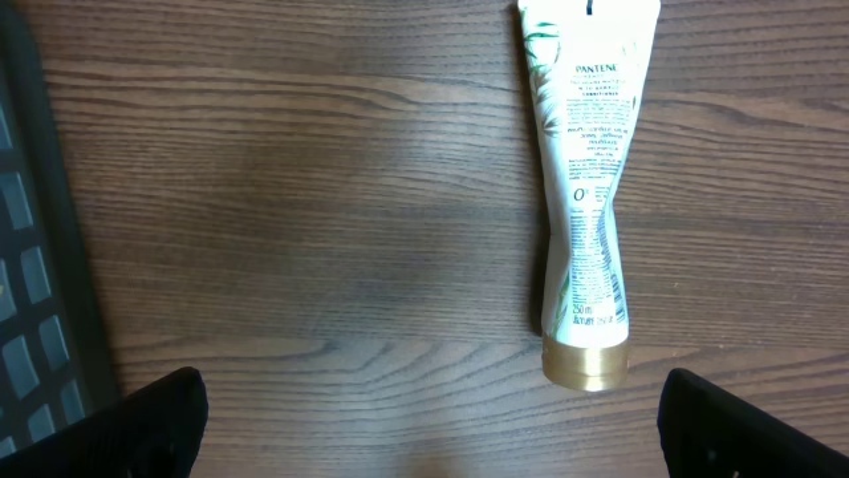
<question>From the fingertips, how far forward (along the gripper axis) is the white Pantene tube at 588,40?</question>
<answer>Something like 0.173 m.</answer>
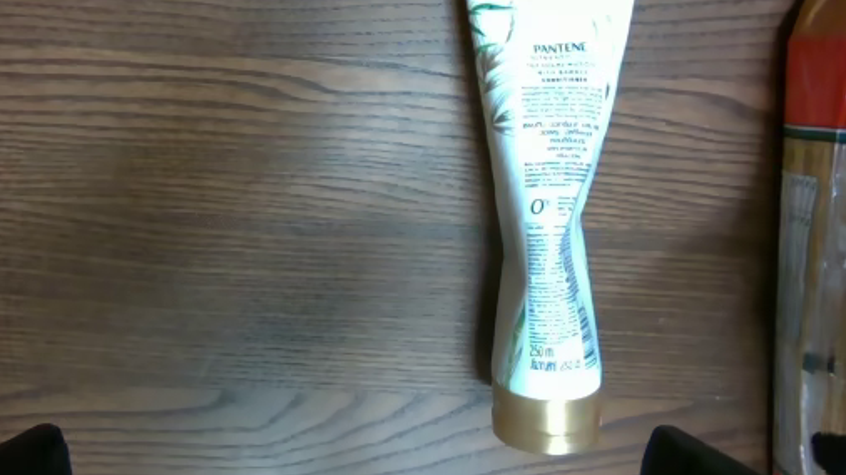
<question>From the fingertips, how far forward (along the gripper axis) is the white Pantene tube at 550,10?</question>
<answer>Something like 0.174 m.</answer>
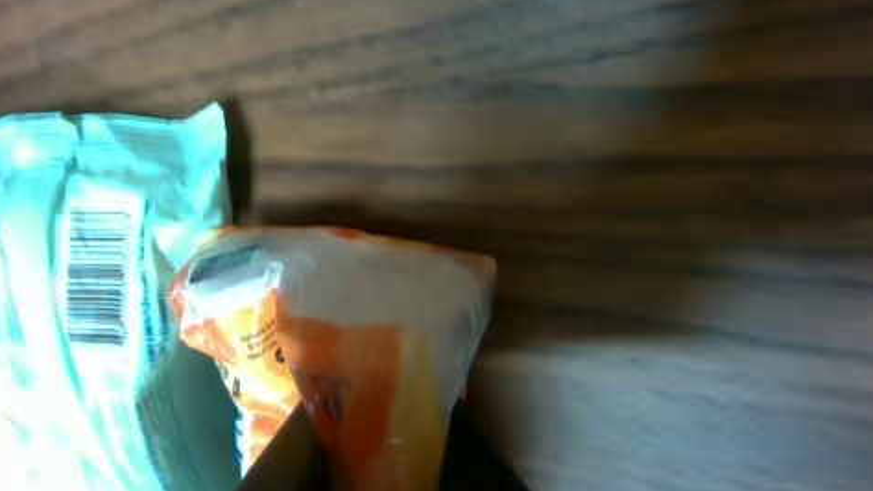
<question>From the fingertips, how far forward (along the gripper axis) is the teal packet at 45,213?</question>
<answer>Something like 0.020 m.</answer>
